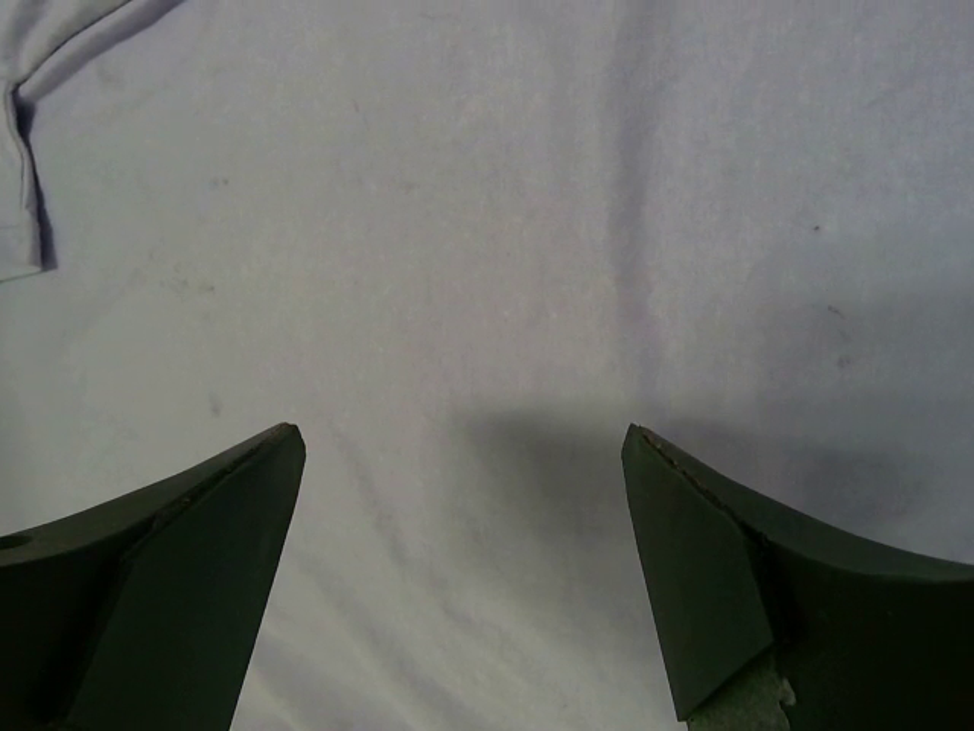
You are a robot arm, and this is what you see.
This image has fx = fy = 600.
- my fingertips and the cloth at (464, 236), less than 0.04 m apart?
a: No
b: Yes
- a
